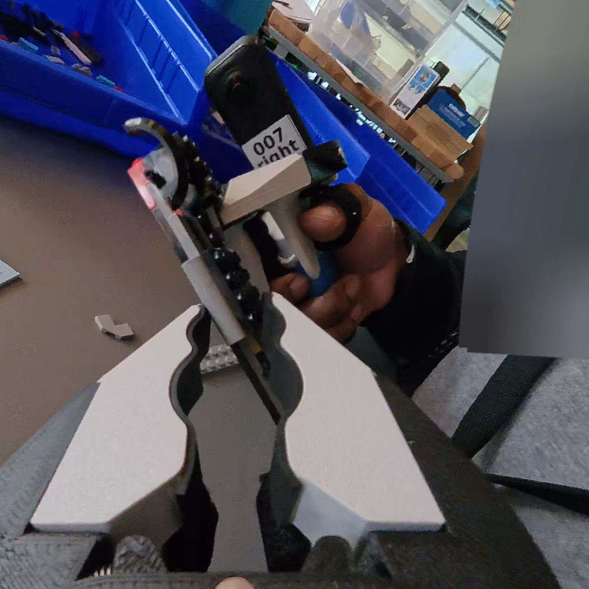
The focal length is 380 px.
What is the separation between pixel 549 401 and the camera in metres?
0.183

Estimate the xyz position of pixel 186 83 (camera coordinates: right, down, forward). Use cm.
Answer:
(-9.5, -17.5, 33.8)

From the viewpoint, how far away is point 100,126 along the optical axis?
0.293 meters

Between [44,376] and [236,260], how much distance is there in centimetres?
10.4

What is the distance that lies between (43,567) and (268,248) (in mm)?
204

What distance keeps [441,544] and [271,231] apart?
20.2cm

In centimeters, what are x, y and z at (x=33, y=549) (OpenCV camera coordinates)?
(-4.1, 4.0, 4.9)

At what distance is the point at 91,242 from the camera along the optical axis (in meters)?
0.235

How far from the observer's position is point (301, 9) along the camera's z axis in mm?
1690

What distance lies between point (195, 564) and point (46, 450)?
0.107m

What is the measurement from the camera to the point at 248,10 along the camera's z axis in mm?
636

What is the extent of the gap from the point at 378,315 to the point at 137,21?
1.239 feet

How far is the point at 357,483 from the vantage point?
68 millimetres

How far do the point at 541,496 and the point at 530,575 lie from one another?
0.121 meters

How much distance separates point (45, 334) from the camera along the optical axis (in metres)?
0.168

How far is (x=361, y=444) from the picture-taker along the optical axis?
7.7 centimetres

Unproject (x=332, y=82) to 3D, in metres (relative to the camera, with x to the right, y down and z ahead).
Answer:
(0.119, -0.764, 1.568)

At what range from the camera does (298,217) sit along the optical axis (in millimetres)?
206
